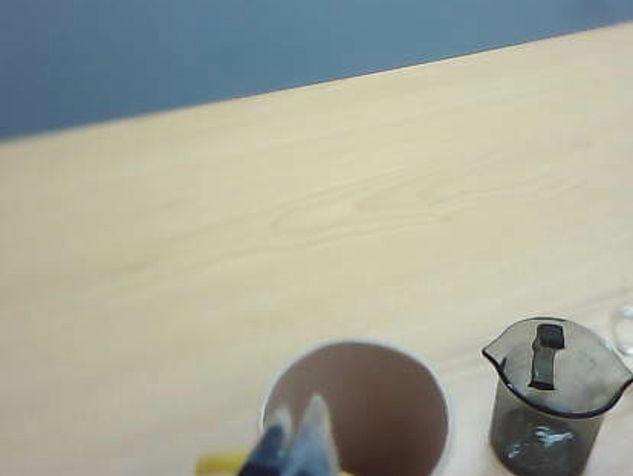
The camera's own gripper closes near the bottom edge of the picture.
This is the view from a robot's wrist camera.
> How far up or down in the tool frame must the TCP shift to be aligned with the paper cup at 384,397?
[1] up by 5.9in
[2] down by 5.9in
2
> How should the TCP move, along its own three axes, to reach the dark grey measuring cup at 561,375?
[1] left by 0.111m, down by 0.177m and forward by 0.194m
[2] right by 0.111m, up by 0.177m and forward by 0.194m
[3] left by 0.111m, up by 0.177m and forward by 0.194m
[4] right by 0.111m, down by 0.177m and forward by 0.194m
4
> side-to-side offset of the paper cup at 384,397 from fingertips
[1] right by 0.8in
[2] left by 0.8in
1
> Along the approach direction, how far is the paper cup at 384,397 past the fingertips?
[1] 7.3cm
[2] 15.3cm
2
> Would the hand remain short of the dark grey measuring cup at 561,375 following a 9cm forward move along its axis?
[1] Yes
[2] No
1
